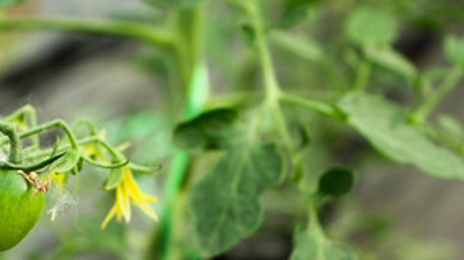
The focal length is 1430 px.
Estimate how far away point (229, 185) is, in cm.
78.7
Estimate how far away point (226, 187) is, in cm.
78.7
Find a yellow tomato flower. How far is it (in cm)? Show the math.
Location: (129, 198)
Edge pixels: (118, 221), (134, 177)
Apparent size = sqrt((134 - 118)**2 + (221 - 177)**2) = 47 px
Physical size ~ 2.2 cm
Distance from the camera = focal length * physical size / apparent size = 1430 * 2.2 / 47 = 66.9 cm
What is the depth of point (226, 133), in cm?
80.1
